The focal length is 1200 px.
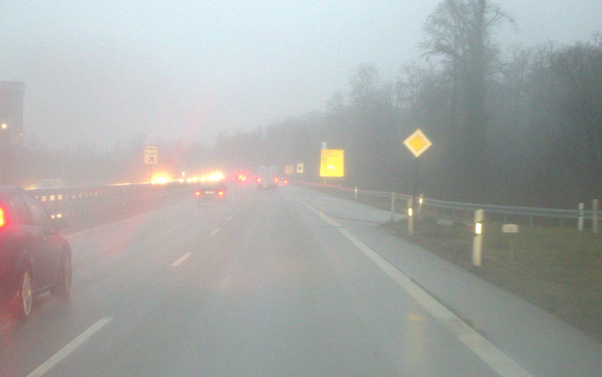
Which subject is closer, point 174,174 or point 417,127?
point 417,127

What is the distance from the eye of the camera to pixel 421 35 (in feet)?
108

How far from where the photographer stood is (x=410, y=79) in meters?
33.0

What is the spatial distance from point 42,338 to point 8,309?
425 mm

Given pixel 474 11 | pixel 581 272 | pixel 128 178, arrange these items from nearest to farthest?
pixel 581 272
pixel 474 11
pixel 128 178

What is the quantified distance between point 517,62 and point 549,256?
9.62 meters

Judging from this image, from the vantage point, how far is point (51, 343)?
1113 cm

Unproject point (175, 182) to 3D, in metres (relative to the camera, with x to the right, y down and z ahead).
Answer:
(-7.09, -0.33, 67.53)

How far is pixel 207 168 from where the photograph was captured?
222 ft

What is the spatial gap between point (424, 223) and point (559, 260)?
992cm

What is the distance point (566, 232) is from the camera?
3240 centimetres

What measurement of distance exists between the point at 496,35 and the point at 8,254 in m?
23.8

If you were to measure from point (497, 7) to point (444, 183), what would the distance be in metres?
4.98

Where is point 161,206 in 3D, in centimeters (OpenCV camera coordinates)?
(-783, 99, 6753)

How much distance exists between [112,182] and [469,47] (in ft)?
124

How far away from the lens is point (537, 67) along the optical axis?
3255 cm

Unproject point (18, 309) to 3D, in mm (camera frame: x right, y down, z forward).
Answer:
(-2550, 1080, 10805)

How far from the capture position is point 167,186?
67.5 meters

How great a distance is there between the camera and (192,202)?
222ft

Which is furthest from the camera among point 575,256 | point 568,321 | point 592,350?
point 575,256

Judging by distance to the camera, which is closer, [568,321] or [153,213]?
[568,321]

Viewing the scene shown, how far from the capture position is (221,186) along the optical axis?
2495 inches
